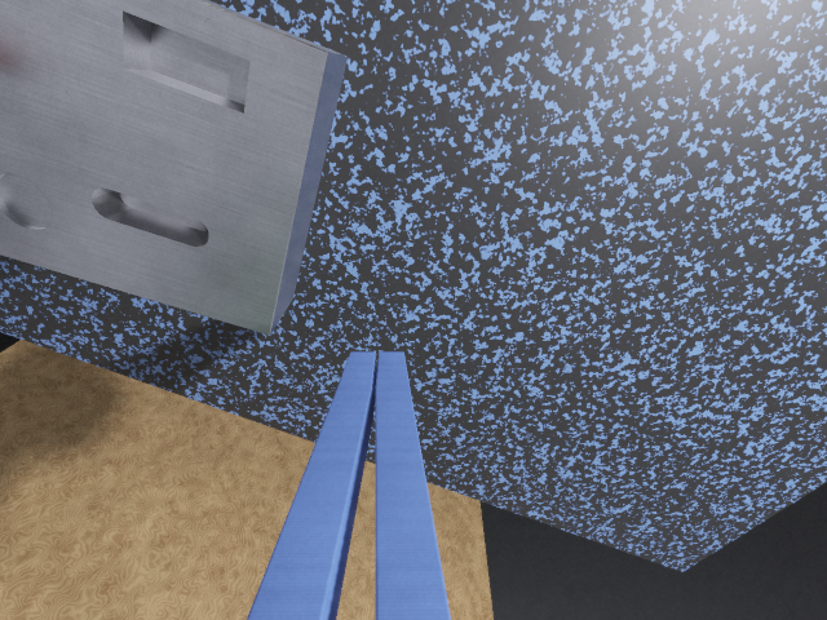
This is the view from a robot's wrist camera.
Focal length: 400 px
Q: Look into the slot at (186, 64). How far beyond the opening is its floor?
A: 0.7 in.
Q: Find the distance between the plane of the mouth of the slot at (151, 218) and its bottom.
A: 0.7 in.
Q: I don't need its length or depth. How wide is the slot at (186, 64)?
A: 0.7 in.
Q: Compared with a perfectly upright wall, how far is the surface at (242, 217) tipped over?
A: 90°.
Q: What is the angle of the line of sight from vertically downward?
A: 30°.
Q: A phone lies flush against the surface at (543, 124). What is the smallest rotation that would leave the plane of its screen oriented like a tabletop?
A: 0°.
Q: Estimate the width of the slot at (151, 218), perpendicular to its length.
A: 0.6 in.
